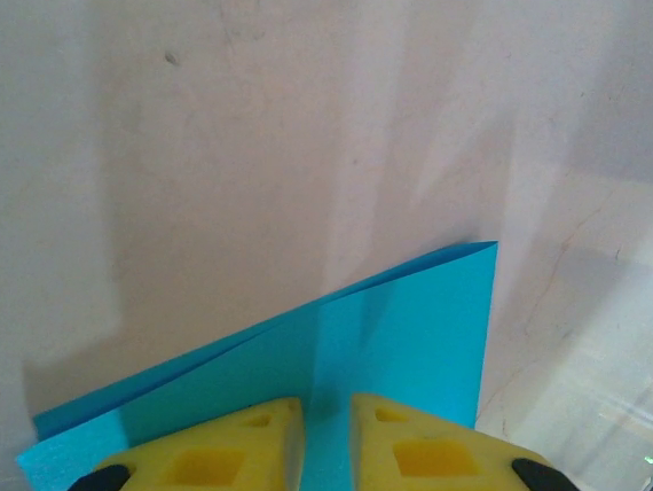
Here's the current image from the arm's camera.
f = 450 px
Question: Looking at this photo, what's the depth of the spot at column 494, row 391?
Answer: 5.6 in.

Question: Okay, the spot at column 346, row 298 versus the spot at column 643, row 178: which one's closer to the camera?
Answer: The spot at column 346, row 298.

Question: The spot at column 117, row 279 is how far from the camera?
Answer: 2.5 in.

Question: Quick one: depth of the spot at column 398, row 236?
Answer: 3.7 in.

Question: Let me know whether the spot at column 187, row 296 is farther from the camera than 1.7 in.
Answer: Yes.

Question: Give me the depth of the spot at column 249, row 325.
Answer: 3.1 in.

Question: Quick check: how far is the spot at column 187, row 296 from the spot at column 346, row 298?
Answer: 1.3 in.

